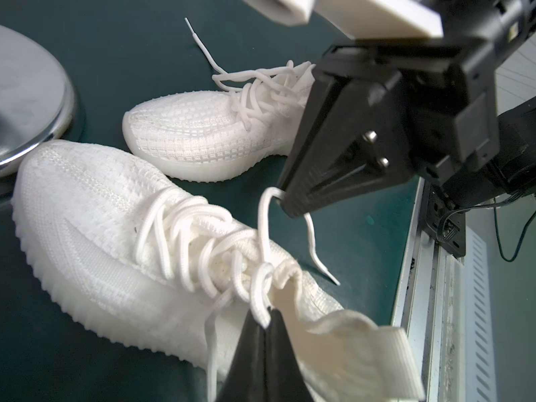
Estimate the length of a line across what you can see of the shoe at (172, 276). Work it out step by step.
Real size ≈ 19.8 cm
Edges: (19, 239), (405, 334)
Size in the image = √((405 - 19)² + (334 - 239)²) = 398 px
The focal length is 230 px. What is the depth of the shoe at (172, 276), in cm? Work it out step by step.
Depth = focal length · real size / size in the image = 230 · 19.8 / 398 = 11.4 cm
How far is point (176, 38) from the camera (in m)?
0.283
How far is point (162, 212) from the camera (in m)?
0.128
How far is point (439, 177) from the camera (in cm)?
11.8
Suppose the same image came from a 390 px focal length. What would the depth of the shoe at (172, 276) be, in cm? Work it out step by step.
Depth = focal length · real size / size in the image = 390 · 19.8 / 398 = 19.4 cm
